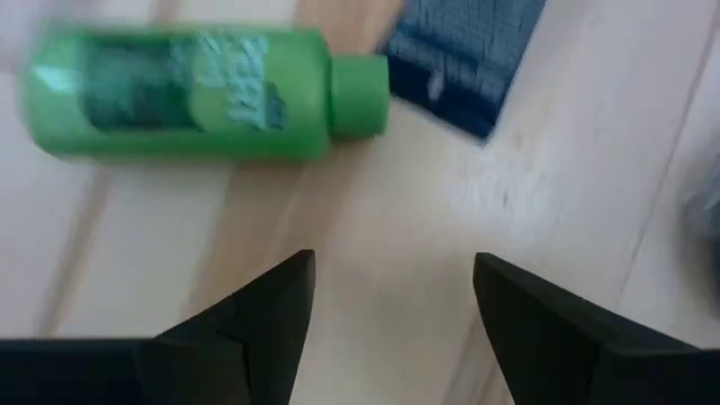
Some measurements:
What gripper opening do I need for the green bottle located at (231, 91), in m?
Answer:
0.035 meters
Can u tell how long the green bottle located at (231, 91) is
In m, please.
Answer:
0.095 meters
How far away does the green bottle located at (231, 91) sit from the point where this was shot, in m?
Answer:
0.097 meters
